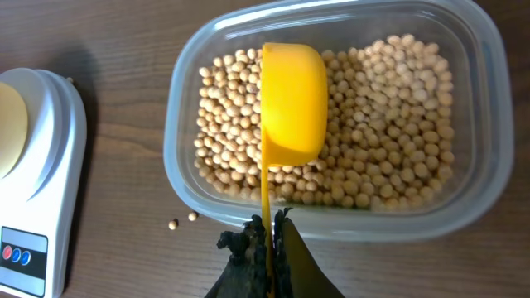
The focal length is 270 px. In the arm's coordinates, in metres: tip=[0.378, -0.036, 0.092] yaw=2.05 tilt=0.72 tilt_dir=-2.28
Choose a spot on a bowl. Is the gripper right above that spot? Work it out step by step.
Bowl: at (335, 25)
Spot straight below the gripper: (307, 229)
Offset right in the picture ≈ 0.029 m
Offset up in the picture ≈ 0.110 m
Picture right, in the arm's axes = (cos(yaw), sin(yaw)) = (cos(2.05), sin(2.05)) = (-0.461, 0.887)
Picture up, in the arm's axes = (-sin(yaw), cos(yaw)) = (-0.887, -0.461)
Move = offset right × picture right + offset up × picture up = 0.029 × (-0.461, 0.887) + 0.110 × (-0.887, -0.461) = (-0.111, -0.025) m
Target = tip + move = (0.378, -0.036) + (-0.111, -0.025) = (0.267, -0.061) m
Distance to move = √((-0.111)² + (-0.025)²) = 0.114 m
Lined up (within 0.02 m)? 0.114 ≥ 0.02, so no
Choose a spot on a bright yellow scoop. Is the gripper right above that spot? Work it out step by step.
Bright yellow scoop: at (293, 69)
Spot straight below the gripper: (307, 229)
Offset right in the picture ≈ 0.011 m (as if seen from straight overhead; perspective puts the point's pixel left of the landing spot)
Offset up in the picture ≈ 0.072 m
Picture right, in the arm's axes = (cos(yaw), sin(yaw)) = (cos(2.05), sin(2.05)) = (-0.461, 0.887)
Picture up, in the arm's axes = (-sin(yaw), cos(yaw)) = (-0.887, -0.461)
Move = offset right × picture right + offset up × picture up = 0.011 × (-0.461, 0.887) + 0.072 × (-0.887, -0.461) = (-0.069, -0.023) m
Target = tip + move = (0.378, -0.036) + (-0.069, -0.023) = (0.309, -0.059) m
Distance to move = √((-0.069)² + (-0.023)²) = 0.073 m
Lined up (within 0.02 m)? 0.073 ≥ 0.02, so no
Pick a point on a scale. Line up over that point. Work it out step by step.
Scale: at (39, 183)
Spot straight below the gripper: (307, 229)
Offset right in the picture ≈ -0.235 m
Offset up in the picture ≈ 0.033 m
Picture right, in the arm's axes = (cos(yaw), sin(yaw)) = (cos(2.05), sin(2.05)) = (-0.461, 0.887)
Picture up, in the arm's axes = (-sin(yaw), cos(yaw)) = (-0.887, -0.461)
Move = offset right × picture right + offset up × picture up = -0.235 × (-0.461, 0.887) + 0.033 × (-0.887, -0.461) = (0.079, -0.224) m
Target = tip + move = (0.378, -0.036) + (0.079, -0.224) = (0.457, -0.260) m
Distance to move = √(0.079² + (-0.224)²) = 0.238 m
Lined up before the move (within 0.02 m)? 0.238 ≥ 0.02, so no
